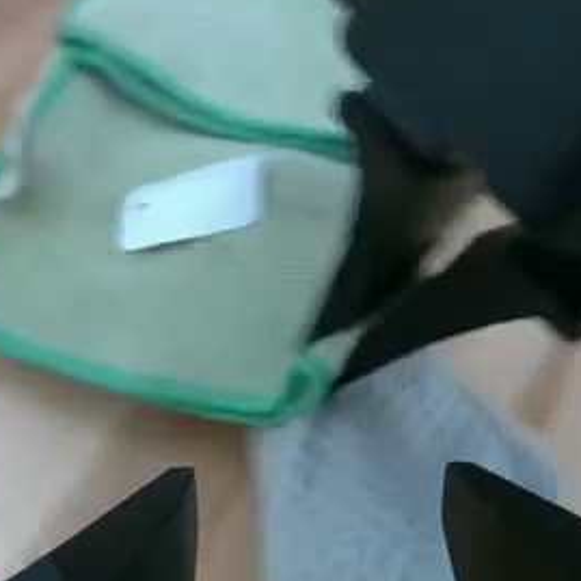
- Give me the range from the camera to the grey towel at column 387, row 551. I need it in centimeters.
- Around 19.7 cm.
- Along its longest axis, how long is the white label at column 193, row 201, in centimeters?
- Around 5.6 cm.
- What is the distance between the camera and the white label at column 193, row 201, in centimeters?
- Around 25.6 cm.
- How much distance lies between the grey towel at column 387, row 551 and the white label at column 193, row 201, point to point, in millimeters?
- Around 141 mm.
